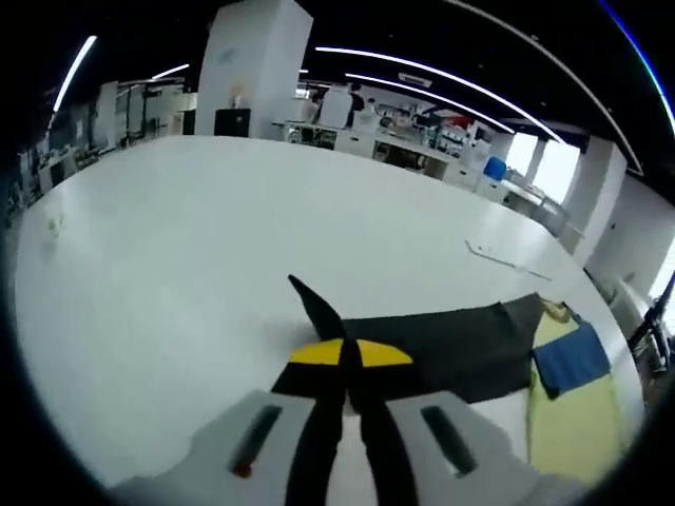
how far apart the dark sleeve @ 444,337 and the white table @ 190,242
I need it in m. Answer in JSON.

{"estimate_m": 0.354}

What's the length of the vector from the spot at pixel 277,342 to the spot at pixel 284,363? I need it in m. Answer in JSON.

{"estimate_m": 0.023}

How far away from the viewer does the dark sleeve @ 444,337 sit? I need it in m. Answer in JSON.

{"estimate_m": 0.218}

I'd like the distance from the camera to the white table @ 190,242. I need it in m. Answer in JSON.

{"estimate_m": 0.265}

